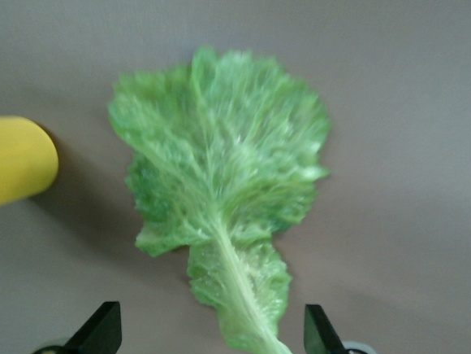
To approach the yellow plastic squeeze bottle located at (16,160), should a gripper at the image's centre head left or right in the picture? left
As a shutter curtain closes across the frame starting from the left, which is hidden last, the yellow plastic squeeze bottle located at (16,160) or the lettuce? the lettuce
